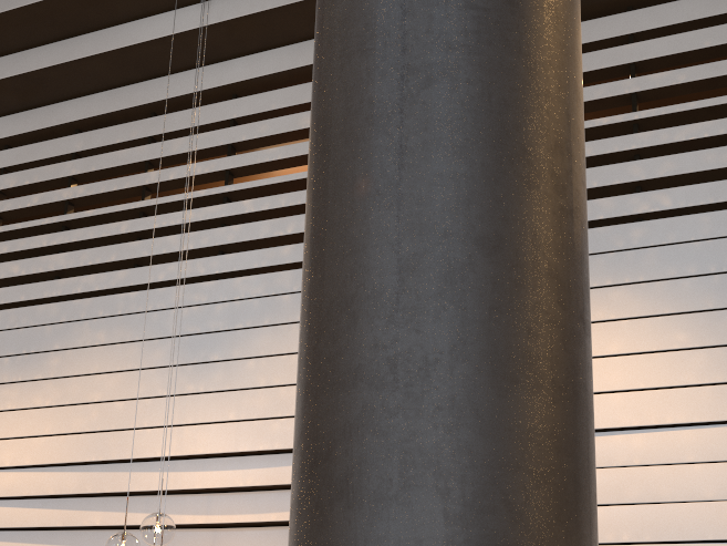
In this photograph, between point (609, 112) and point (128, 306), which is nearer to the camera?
point (128, 306)

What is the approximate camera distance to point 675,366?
4550 mm

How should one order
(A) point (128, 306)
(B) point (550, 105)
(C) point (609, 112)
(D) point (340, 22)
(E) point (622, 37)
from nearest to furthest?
(B) point (550, 105)
(D) point (340, 22)
(E) point (622, 37)
(A) point (128, 306)
(C) point (609, 112)

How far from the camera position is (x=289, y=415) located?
5.15 meters

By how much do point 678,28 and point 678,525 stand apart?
2.64 metres

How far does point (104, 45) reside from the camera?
6.28 meters

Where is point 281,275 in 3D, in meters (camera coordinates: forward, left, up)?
(5.53, 0.46, -0.02)

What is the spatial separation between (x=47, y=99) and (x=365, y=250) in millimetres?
6071

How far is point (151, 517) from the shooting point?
4496mm

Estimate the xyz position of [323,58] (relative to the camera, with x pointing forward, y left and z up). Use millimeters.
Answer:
(1362, 54, 282)

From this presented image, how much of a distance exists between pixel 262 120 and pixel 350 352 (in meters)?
5.26

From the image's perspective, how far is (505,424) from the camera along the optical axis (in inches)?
41.4

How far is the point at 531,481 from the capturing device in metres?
1.04

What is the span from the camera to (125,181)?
20.8ft

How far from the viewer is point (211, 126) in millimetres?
6326

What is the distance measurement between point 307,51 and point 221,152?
0.80 meters

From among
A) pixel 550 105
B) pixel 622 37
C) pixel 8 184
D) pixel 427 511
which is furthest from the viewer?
pixel 8 184

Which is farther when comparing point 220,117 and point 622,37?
point 220,117

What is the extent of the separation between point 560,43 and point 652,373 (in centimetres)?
352

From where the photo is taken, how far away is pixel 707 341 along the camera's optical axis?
14.9 feet

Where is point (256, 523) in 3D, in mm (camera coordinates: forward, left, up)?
(5180, 585, -1356)

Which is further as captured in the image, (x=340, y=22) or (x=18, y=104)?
(x=18, y=104)

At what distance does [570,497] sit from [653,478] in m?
3.55
